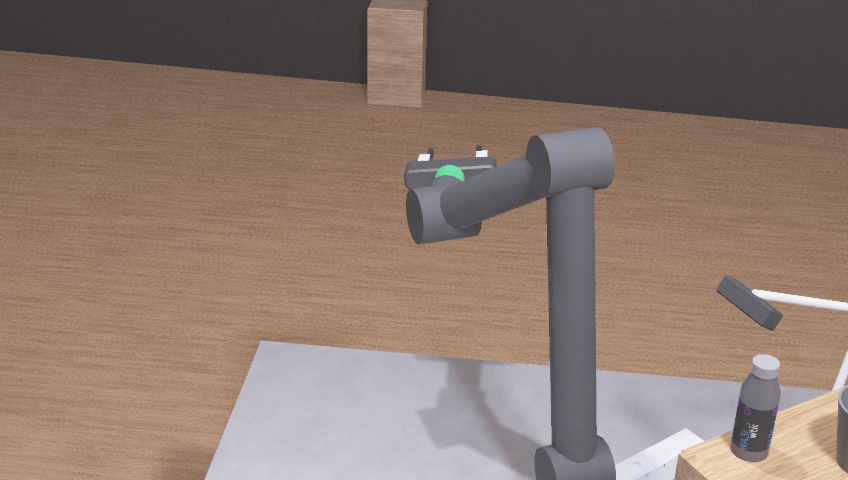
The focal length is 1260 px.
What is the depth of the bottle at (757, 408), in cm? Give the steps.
Real size ≈ 4.3 cm
Endpoints: (738, 404), (776, 412)
Size in pixels = √((776 - 738)² + (412 - 404)²) = 39 px
Depth = focal length × real size / size in pixels = 1260 × 4.3 / 39 = 138.9 cm
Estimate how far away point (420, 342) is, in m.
3.381
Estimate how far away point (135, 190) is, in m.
4.087
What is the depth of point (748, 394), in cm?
142.6
